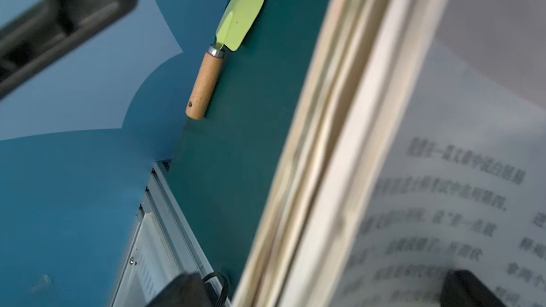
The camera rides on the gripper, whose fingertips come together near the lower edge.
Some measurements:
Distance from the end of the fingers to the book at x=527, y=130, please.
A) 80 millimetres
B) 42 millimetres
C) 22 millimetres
A)
